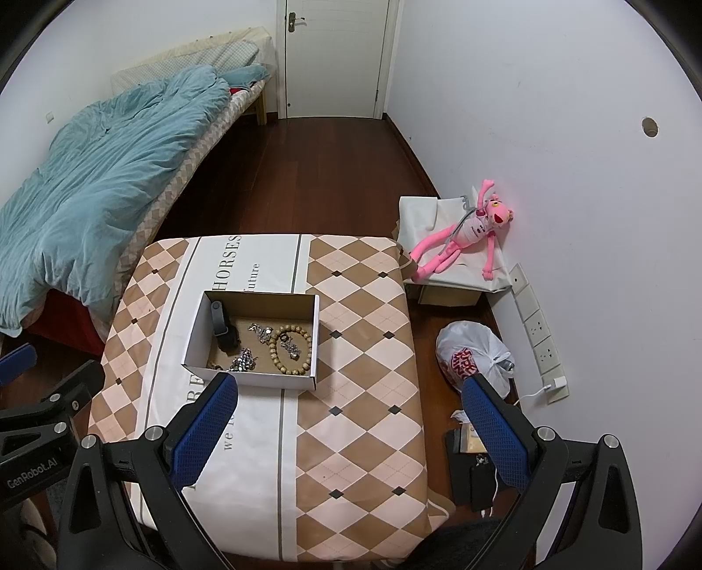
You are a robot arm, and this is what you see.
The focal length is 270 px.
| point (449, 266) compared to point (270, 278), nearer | point (270, 278) |
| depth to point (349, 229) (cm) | 121.3 |
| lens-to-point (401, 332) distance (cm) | 43.4 |
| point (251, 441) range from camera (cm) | 32.2 |
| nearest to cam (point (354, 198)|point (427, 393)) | point (427, 393) |
